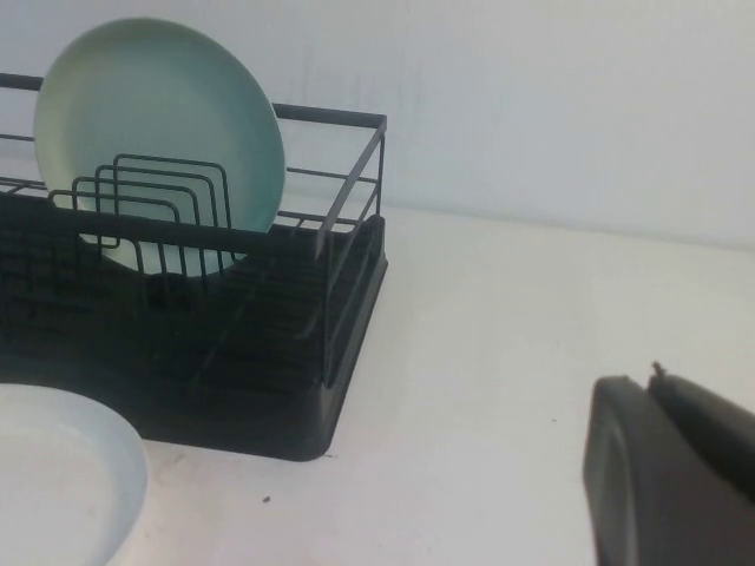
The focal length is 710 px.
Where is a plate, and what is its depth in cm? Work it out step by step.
Pixel: (143, 85)
Edges: (41, 89), (282, 147)
Apparent size = √((282 - 41)² + (147 - 89)²) = 248 px
Physical size ≈ 16.5 cm
Depth = focal length × physical size / apparent size = 710 × 16.5 / 248 = 47.2 cm
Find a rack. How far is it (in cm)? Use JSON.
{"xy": [231, 359], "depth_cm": 40.8}
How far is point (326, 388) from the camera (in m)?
0.402
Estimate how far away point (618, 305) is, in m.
0.603
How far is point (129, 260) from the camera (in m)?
0.484
